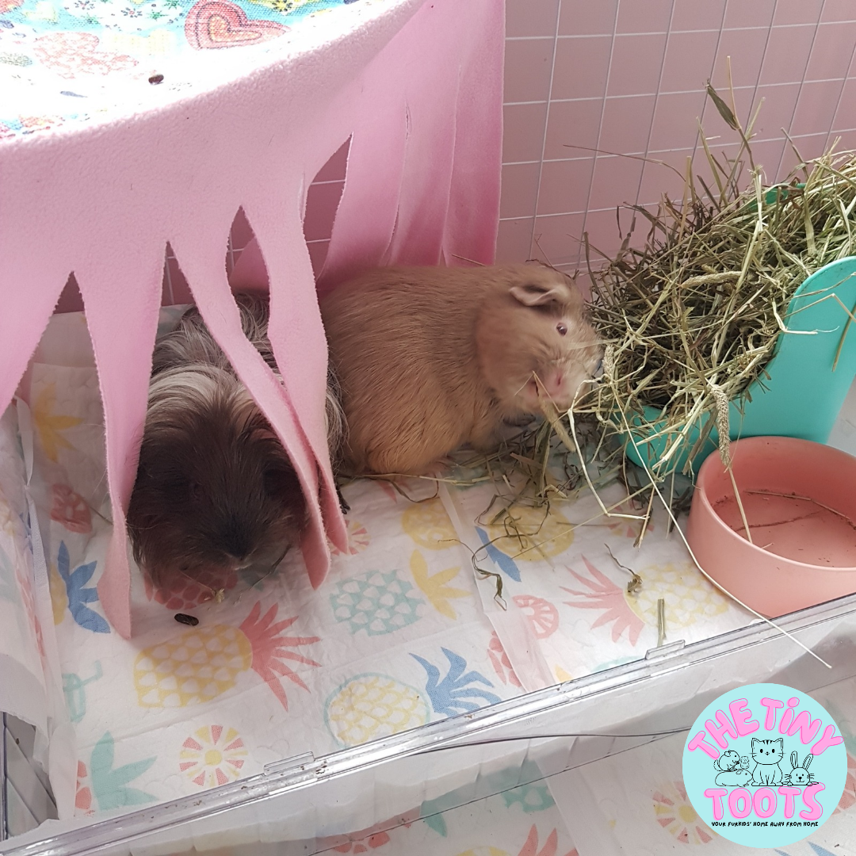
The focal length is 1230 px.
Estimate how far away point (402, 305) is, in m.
0.87
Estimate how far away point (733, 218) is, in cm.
91.3
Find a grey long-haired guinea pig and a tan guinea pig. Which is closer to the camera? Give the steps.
Grey long-haired guinea pig: at (212, 461), depth: about 76.8 cm
Tan guinea pig: at (452, 359), depth: about 87.4 cm
Comparison: 76.8 < 87.4
Closer: grey long-haired guinea pig
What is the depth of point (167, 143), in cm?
61.3
